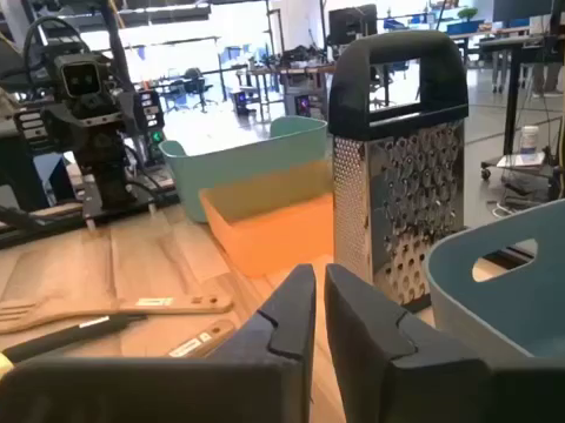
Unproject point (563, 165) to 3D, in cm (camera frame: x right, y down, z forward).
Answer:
(154.7, -25.6, 206.8)

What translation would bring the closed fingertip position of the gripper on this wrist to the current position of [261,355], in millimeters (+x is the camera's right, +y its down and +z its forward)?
(-15, 3, -51)

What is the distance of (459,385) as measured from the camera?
0.04m

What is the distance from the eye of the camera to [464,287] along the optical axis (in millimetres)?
255

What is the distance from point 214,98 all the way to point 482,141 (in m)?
3.52

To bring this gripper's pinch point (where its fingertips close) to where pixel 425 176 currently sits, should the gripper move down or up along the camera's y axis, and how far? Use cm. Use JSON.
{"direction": "up", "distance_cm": 4.9}

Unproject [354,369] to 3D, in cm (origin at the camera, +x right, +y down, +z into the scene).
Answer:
(1.5, 3.4, 8.1)

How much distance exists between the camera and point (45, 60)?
0.54 metres

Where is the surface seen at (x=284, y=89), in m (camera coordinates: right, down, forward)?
(0.028, -1.781, 5.591)

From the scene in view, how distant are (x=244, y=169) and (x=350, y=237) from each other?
28.6 centimetres

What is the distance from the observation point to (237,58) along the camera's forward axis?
17.837 feet

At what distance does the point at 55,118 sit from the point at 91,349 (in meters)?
0.29

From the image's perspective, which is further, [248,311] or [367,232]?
[248,311]

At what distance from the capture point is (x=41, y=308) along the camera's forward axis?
1.438ft

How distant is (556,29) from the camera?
209.0 centimetres

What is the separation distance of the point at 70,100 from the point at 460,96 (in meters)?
0.48

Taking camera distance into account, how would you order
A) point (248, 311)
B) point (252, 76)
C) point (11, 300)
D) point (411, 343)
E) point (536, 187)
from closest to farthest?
point (411, 343) → point (248, 311) → point (11, 300) → point (536, 187) → point (252, 76)

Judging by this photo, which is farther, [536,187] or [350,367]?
[536,187]

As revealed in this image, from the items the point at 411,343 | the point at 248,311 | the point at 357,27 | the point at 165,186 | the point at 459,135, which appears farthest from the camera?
the point at 357,27

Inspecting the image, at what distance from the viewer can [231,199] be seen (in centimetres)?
59.3

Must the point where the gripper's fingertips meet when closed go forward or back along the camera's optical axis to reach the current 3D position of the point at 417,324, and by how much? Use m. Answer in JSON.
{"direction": "back", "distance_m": 0.040}

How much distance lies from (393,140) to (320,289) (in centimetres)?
19.0

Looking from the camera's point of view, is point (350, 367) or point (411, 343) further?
point (350, 367)

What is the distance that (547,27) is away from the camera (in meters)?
2.17

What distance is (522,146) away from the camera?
2.88 metres

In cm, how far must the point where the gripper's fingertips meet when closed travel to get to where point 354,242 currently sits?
23.8

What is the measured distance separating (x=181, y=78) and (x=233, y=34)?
0.98m
